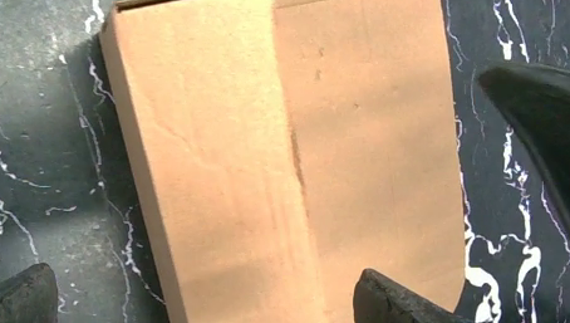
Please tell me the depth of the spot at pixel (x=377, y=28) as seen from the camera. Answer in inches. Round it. 12 in
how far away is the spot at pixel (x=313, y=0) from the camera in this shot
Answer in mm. 291 mm
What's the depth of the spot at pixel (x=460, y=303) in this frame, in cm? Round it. 36 cm
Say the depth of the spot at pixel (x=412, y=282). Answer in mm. 342 mm
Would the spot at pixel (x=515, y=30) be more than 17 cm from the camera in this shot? yep
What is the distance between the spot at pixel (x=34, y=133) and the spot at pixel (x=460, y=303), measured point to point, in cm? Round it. 28 cm
